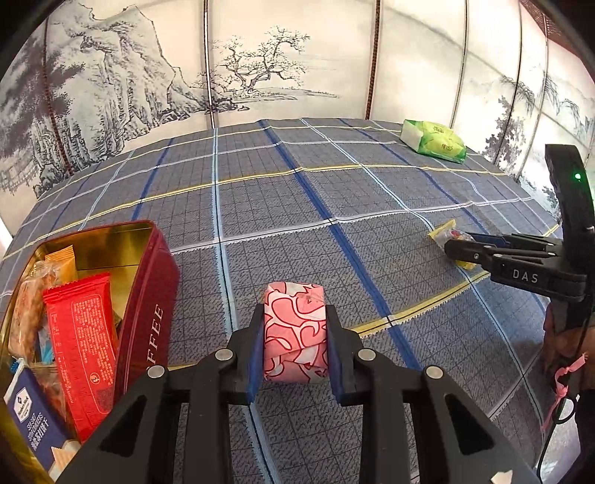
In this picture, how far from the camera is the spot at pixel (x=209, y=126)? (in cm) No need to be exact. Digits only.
55
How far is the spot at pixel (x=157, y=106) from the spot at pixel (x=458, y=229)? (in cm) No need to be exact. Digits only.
72
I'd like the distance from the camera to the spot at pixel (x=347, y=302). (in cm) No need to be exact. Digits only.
16
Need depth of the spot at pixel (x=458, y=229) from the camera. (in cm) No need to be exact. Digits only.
22
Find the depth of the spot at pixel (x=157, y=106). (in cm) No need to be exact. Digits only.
44
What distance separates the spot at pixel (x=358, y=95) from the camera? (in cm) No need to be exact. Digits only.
59
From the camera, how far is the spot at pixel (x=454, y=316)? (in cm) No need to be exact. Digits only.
15
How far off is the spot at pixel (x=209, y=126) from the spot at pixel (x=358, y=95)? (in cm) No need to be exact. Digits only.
47
